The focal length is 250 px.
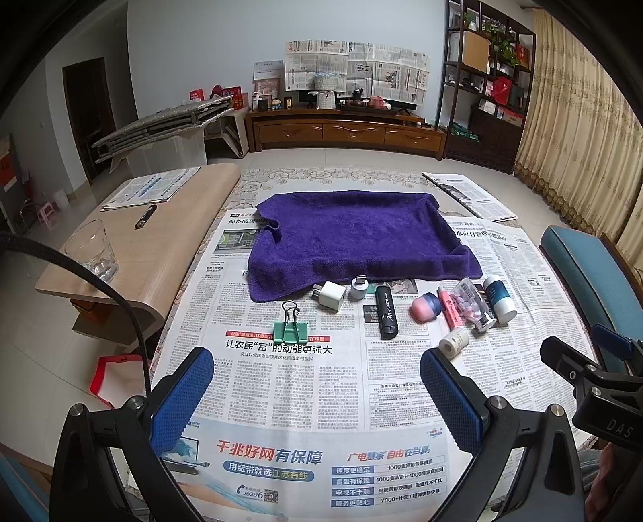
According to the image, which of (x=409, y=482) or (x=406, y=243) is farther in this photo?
(x=406, y=243)

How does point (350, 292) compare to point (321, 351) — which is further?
point (350, 292)

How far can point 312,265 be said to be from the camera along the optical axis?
0.34m

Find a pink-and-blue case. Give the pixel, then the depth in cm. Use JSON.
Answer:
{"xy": [424, 306], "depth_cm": 31.0}

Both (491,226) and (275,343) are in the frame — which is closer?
(275,343)

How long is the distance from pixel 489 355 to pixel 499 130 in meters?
2.81

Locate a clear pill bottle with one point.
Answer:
(472, 304)

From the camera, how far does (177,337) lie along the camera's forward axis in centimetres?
29.5

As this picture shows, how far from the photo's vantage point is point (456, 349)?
10.15 inches

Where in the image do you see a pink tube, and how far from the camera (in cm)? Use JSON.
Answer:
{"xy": [449, 309], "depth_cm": 31.4}

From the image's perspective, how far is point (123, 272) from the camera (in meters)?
0.32

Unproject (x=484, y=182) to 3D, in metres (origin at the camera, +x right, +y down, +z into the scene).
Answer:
(1.535, -0.897, 1.770)

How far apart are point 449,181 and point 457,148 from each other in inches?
76.37

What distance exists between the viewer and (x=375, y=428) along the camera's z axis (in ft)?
0.73

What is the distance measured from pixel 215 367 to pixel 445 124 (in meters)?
2.89

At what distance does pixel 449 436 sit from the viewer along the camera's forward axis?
20.7cm

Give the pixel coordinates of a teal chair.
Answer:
(587, 265)

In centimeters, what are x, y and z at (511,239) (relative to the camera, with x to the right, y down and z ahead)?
(46.8, -9.6, 45.6)

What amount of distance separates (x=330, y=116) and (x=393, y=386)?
87.11 inches

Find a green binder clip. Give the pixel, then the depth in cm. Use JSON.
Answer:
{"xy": [290, 325], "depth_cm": 29.4}

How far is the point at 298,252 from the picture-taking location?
0.40 meters

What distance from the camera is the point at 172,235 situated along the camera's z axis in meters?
0.38

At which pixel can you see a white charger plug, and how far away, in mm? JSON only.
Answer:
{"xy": [332, 296], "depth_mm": 315}
